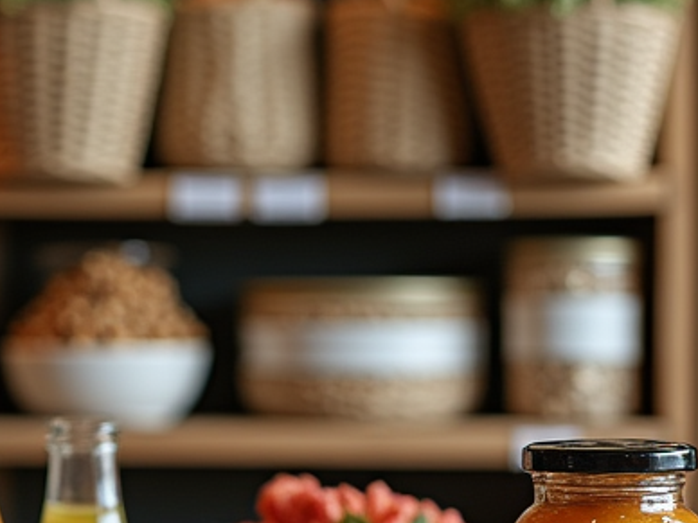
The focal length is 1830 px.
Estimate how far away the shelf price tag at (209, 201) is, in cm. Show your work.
Edges: (166, 198), (244, 198)
Actual size: about 10.7 cm
Size in the image = 244 - 166 = 78 px
Depth = focal length * actual size / size in the image = 1830 * 10.7 / 78 = 251.0 cm
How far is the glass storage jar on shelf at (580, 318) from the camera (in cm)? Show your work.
Edges: (573, 236), (573, 422)
Actual size: about 25.5 cm
Size in the image = 422 - 236 = 186 px
Depth = focal length * actual size / size in the image = 1830 * 25.5 / 186 = 250.9 cm
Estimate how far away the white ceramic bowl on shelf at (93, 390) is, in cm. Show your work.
Edges: (2, 370), (209, 370)
Actual size: about 28.5 cm
Size in the image = 209 - 2 = 207 px
Depth = focal length * actual size / size in the image = 1830 * 28.5 / 207 = 252.0 cm
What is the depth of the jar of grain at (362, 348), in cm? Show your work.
Edges: (238, 348), (487, 348)
Actual size: about 34.3 cm
Size in the image = 487 - 238 = 249 px
Depth = focal length * actual size / size in the image = 1830 * 34.3 / 249 = 252.1 cm
